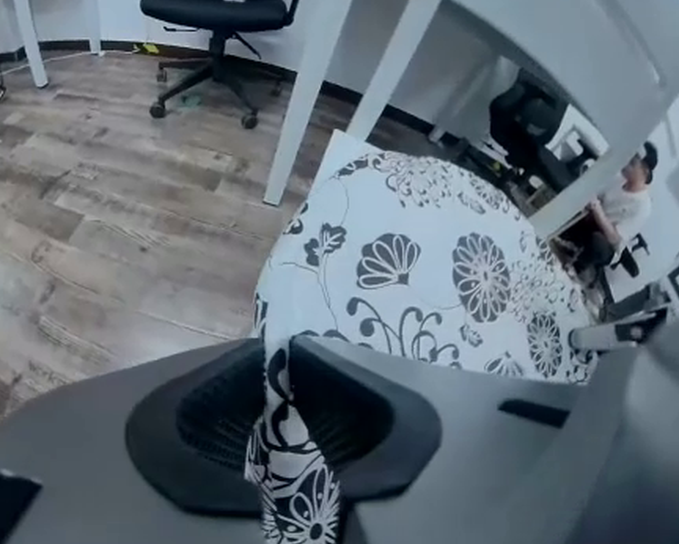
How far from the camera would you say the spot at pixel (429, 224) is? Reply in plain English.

The camera is separated from the spot at pixel (429, 224) by 177 millimetres.

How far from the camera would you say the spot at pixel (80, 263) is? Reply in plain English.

The camera is separated from the spot at pixel (80, 263) by 372 millimetres.

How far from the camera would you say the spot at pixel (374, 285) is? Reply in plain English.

The camera is separated from the spot at pixel (374, 285) by 147 millimetres.

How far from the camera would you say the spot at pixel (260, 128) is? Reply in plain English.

The camera is separated from the spot at pixel (260, 128) by 799 millimetres.

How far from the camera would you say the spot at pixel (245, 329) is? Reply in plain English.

The camera is separated from the spot at pixel (245, 329) by 530 millimetres.

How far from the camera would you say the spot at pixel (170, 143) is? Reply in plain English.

The camera is separated from the spot at pixel (170, 143) by 599 millimetres.

